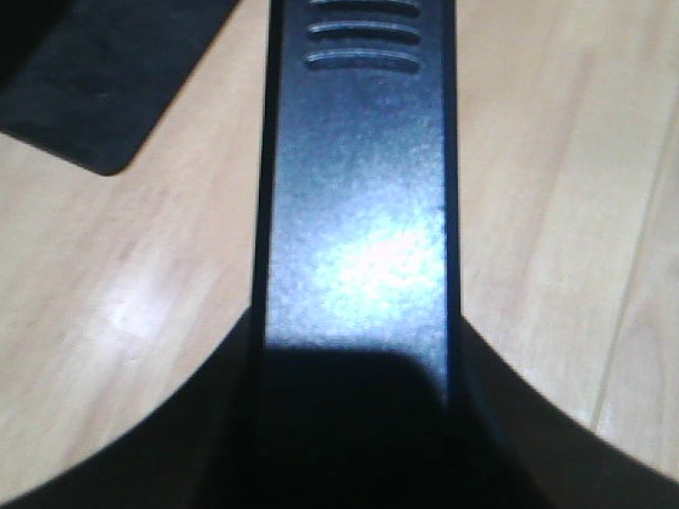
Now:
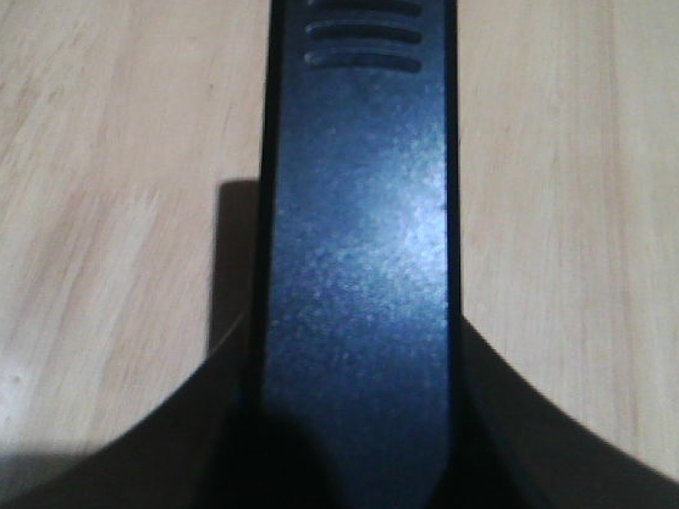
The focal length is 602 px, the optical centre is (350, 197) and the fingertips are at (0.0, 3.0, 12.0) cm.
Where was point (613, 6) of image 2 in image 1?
[562, 162]
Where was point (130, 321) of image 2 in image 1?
[191, 338]
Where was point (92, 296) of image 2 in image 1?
[174, 320]
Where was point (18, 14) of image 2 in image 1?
[165, 141]
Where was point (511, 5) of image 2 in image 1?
[480, 155]
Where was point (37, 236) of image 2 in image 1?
[153, 283]
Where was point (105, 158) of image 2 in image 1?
[198, 238]
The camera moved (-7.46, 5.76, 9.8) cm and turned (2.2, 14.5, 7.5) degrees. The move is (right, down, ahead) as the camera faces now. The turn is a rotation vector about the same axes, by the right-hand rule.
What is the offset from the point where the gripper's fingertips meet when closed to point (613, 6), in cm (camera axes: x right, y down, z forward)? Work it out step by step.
Match in image 1: (562, 162)
Lens distortion: small
Without the rotation = (562, 162) rotated by (-2.2, -14.5, -7.5) degrees = (397, 170)
Parallax in x = 397 - 613 = -216 px
Pixels from centre = 397 - 350 = 47 px
Depth = (focal length × move right - pixels from centre × move ahead) / parallax = (602 × (-7.46) - 47 × 9.8) / (-216) = (-4490.92 - 460.6) / (-216) = -4951.52 / (-216) = 22.9 cm
Right of the camera = (x - centre x) × depth / focal length = (613 - 350) × 22.9 / 602 = 10.0 cm
Down from the camera = (y - centre y) × depth / focal length = (6 - 197) × 22.9 / 602 = -7.3 cm
From the fingertips = (right, down, depth) - fingertips = (10.0, -7.3, 22.9) - (0.0, 3.0, 12.0) = (10.0, -10.3, 10.9) cm
Between the fingers? no
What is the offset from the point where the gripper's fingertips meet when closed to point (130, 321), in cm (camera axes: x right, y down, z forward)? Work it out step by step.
Match in image 1: (191, 338)
Lens distortion: small
Without the rotation = (191, 338) rotated by (-2.2, -14.5, -7.5) degrees = (35, 411)
Parallax in x = 35 - 130 = -95 px
Pixels from centre = 35 - 350 = -315 px
Depth = (focal length × move right - pixels from centre × move ahead) / parallax = (602 × (-7.46) - (-315) × 9.8) / (-95) = (-4490.92 - (-3087)) / (-95) = -1403.92 / (-95) = 14.8 cm
Right of the camera = (x - centre x) × depth / focal length = (130 - 350) × 14.8 / 602 = -5.4 cm
Down from the camera = (y - centre y) × depth / focal length = (321 - 197) × 14.8 / 602 = 3.0 cm
From the fingertips = (right, down, depth) - fingertips = (-5.4, 3.0, 14.8) - (0.0, 3.0, 12.0) = (-5.4, 0.0, 2.8) cm
Between the fingers? no
